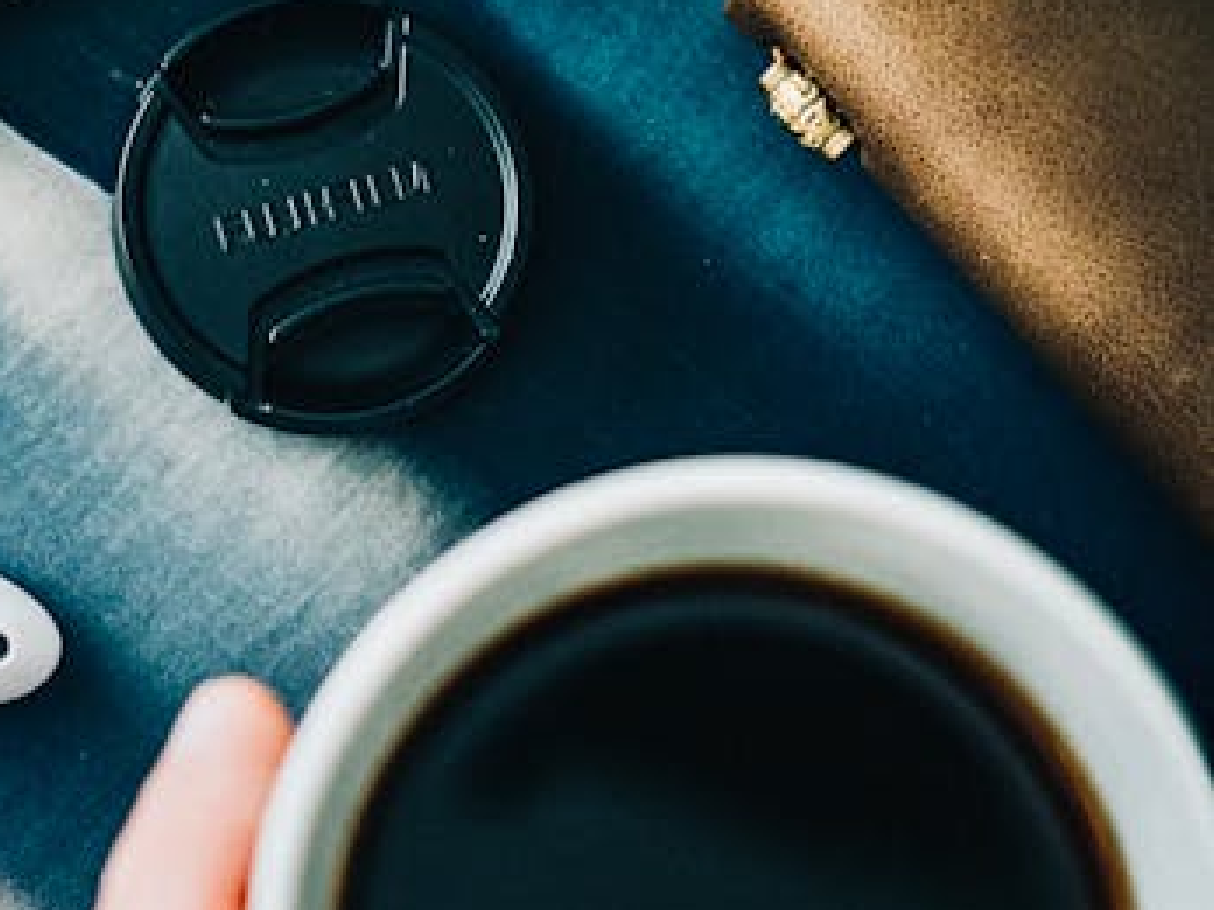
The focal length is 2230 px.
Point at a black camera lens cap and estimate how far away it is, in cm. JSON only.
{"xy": [320, 211], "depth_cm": 23.8}
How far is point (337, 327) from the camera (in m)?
0.238
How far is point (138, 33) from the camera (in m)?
0.245
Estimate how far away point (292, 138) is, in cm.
23.9
